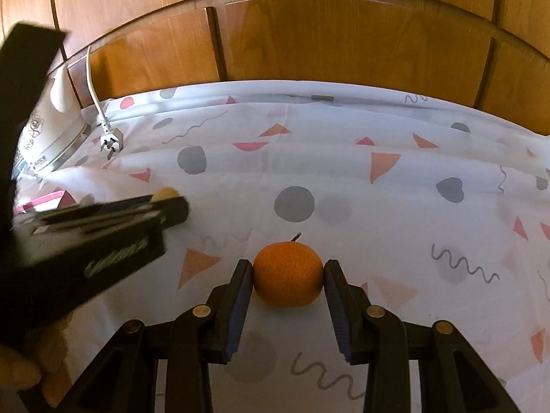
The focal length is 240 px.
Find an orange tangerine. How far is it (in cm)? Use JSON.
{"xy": [287, 274], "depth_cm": 11.0}
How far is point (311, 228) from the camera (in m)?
0.165
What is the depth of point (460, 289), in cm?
12.3
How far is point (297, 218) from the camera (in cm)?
17.2
